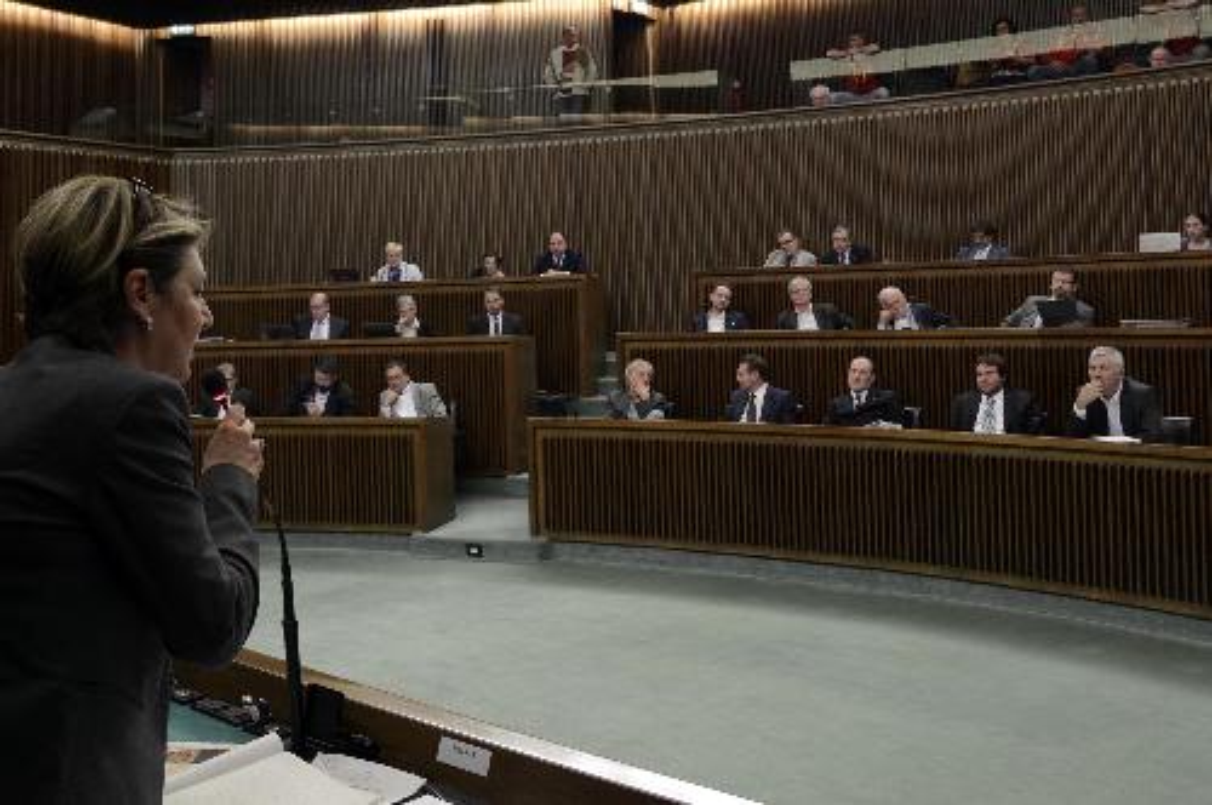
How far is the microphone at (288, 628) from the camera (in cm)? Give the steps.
Opposite edges: (279, 514), (299, 756)
Physical size across the line of sight ~ 26.4 cm
Apparent size = sqrt((299 - 279)**2 + (756 - 514)**2) = 243 px
Focal length ~ 1290 px
Distance from the camera = focal length * physical size / apparent size = 1290 * 26.4 / 243 = 140.1 cm
